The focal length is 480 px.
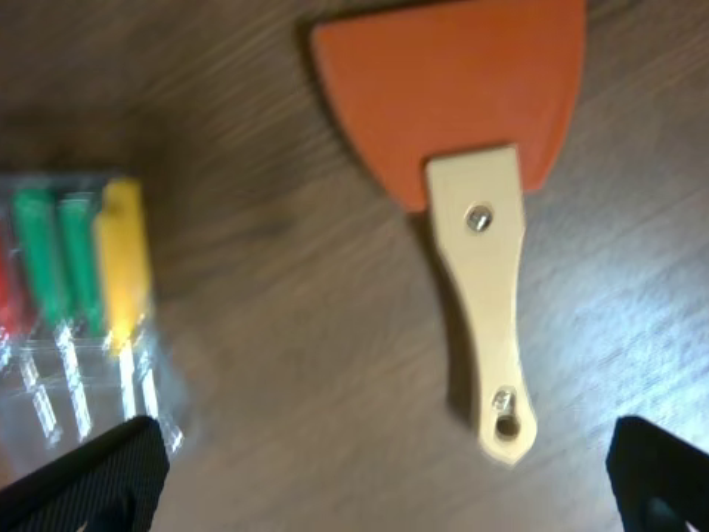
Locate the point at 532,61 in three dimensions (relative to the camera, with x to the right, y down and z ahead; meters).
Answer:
(0.067, -0.077, 0.175)

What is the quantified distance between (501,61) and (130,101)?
14.2cm

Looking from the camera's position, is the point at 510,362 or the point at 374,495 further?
the point at 374,495

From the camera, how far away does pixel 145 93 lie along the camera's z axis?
0.19 m

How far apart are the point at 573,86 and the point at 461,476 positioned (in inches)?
6.81

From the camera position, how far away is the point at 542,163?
181mm

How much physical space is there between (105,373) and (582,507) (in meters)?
0.22

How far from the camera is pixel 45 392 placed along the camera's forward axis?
210 millimetres

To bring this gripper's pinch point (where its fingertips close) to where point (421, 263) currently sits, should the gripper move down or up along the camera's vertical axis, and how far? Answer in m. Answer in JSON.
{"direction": "up", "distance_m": 0.035}

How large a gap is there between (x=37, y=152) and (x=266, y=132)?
9.0 centimetres

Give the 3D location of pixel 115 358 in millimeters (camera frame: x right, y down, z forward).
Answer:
(-100, 39, 207)

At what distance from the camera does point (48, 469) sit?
0.07 meters

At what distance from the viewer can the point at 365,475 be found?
216mm

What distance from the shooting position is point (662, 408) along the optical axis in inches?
8.27

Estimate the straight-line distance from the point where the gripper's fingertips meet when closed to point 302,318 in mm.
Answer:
113

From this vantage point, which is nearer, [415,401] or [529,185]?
[529,185]

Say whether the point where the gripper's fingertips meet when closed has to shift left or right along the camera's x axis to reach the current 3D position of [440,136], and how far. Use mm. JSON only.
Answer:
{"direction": "right", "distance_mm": 27}

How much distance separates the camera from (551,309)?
20.3cm

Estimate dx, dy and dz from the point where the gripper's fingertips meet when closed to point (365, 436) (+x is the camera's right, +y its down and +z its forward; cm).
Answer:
(0.0, 4.1, 11.8)

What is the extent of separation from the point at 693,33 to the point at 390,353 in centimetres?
18.0

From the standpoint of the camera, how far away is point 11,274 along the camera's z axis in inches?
7.87

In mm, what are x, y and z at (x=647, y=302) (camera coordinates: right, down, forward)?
(128, 16, 202)

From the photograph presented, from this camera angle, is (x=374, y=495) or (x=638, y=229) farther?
(x=374, y=495)

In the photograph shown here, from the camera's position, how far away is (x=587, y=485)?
21.7cm

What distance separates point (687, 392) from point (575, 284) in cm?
7.6
